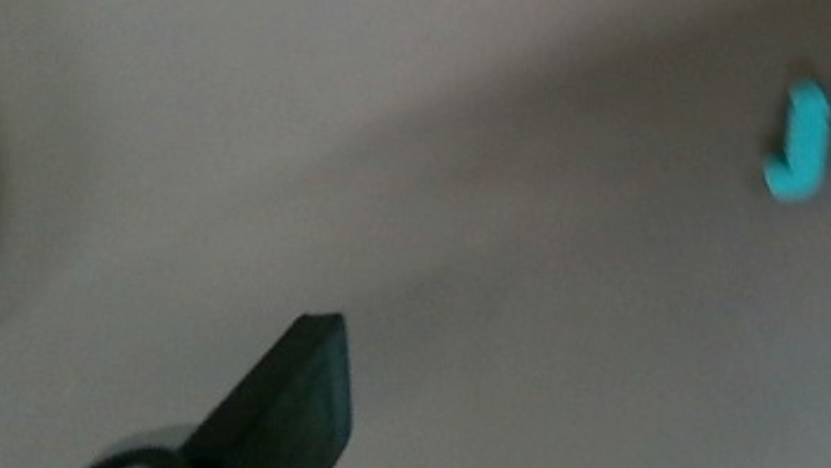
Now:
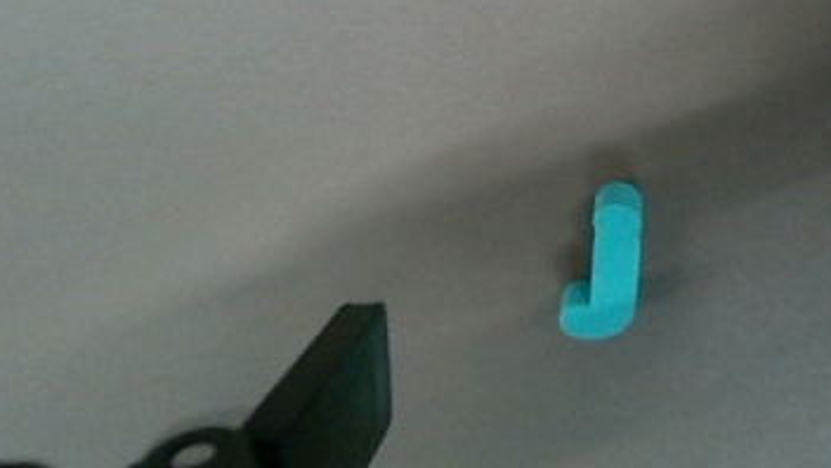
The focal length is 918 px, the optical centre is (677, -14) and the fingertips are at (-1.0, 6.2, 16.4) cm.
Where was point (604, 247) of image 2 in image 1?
[800, 124]
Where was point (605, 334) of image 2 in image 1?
[798, 189]
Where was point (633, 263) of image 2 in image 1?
[820, 135]
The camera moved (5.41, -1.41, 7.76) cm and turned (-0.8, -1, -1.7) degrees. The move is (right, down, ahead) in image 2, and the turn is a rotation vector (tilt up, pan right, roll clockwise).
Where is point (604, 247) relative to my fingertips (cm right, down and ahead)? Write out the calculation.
Match in image 1: (800, 124)
Lens distortion: small
Corrected for the turn = (800, 124) rotated by (0.8, 1, 1.7) degrees = (812, 115)
Shift in x = 812 - 604 = 208 px
Pixels from centre = 812 - 677 = 135 px
Depth = (focal length * move right - pixels from centre * move ahead) / shift = (918 * 5.41 - 135 * 7.76) / 208 = (4966.38 - 1047.6) / 208 = 3918.78 / 208 = 18.8 cm
Right of the camera = (x - centre x) * depth / focal length = (604 - 677) * 18.8 / 918 = -1.5 cm
Down from the camera = (y - centre y) * depth / focal length = (247 - (-14)) * 18.8 / 918 = 5.3 cm
Offset = (right, down, depth) - fingertips = (-1.5, 5.3, 18.8) - (-1.0, 6.2, 16.4) = (-0.5, -0.9, 2.4) cm
If I closed now, would that point be between the fingertips? no
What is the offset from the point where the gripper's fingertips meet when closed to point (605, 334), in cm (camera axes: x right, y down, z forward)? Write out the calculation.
Match in image 1: (798, 189)
Lens distortion: small
Corrected for the turn = (798, 189) rotated by (0.8, 1, 1.7) degrees = (808, 180)
Shift in x = 808 - 605 = 203 px
Pixels from centre = 808 - 677 = 131 px
Depth = (focal length * move right - pixels from centre * move ahead) / shift = (918 * 5.41 - 131 * 7.76) / 203 = (4966.38 - 1016.56) / 203 = 3949.82 / 203 = 19.5 cm
Right of the camera = (x - centre x) * depth / focal length = (605 - 677) * 19.5 / 918 = -1.5 cm
Down from the camera = (y - centre y) * depth / focal length = (334 - (-14)) * 19.5 / 918 = 7.4 cm
Offset = (right, down, depth) - fingertips = (-1.5, 7.4, 19.5) - (-1.0, 6.2, 16.4) = (-0.5, 1.2, 3.1) cm
If I closed now, would that point be between the fingertips? no
